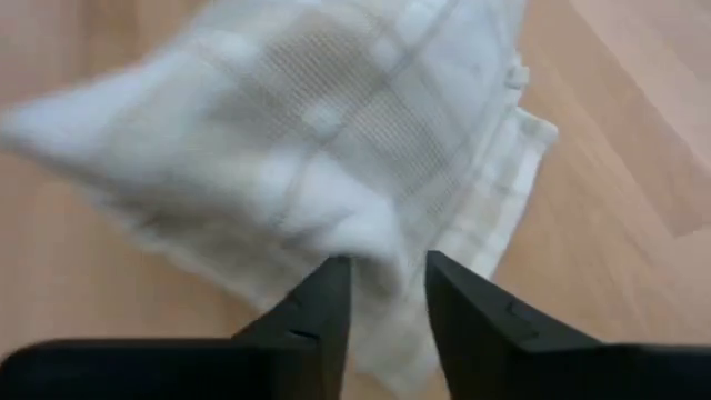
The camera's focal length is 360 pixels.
[request] distance camera the surface at 650,263
Give it in cm. Digits only.
[reply] 16.9
[request] Ranking the surface at 592,212 and the surface at 194,320 by distance from the camera, which comes out farther?
[reply] surface at 592,212
[request] The surface at 686,260 closer than the surface at 488,358? Write 1 for yes and 0 for no.
[reply] 0
